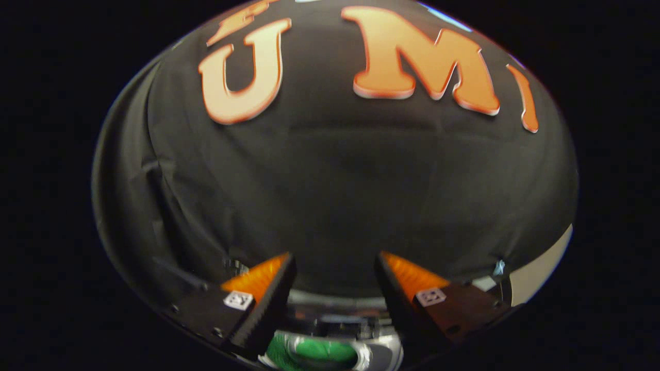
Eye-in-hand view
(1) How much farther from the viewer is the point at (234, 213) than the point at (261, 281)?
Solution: around 42.3 centimetres
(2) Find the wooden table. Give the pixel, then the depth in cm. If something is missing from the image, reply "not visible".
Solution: not visible
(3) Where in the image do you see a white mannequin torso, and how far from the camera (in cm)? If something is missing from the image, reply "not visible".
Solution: not visible
